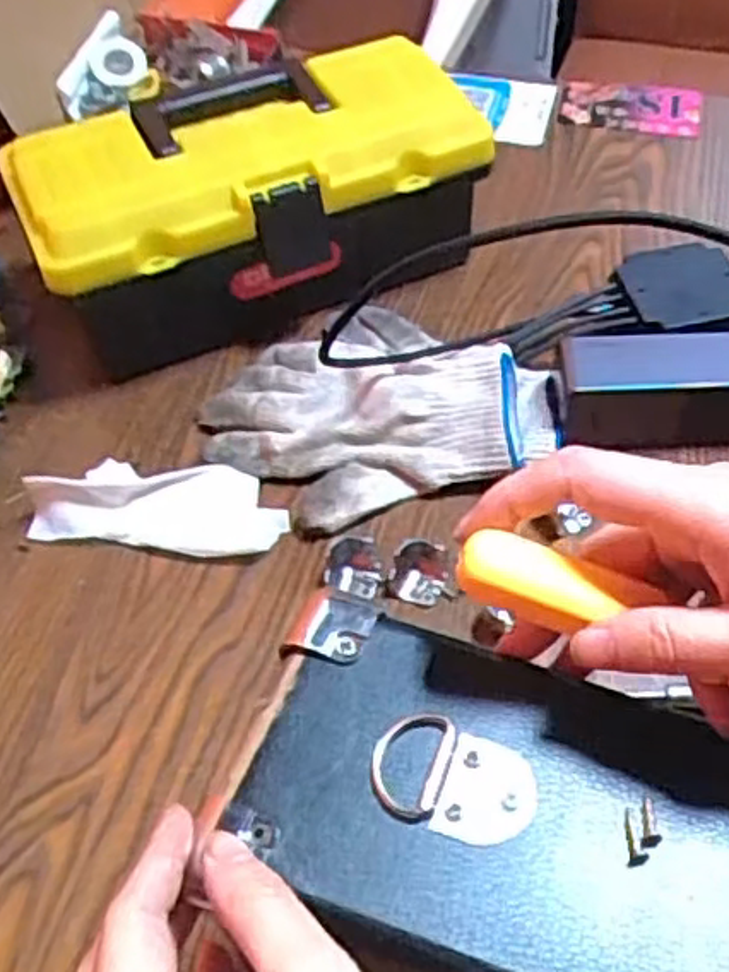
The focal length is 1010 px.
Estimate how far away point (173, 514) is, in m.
0.58
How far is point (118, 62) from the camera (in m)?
0.81
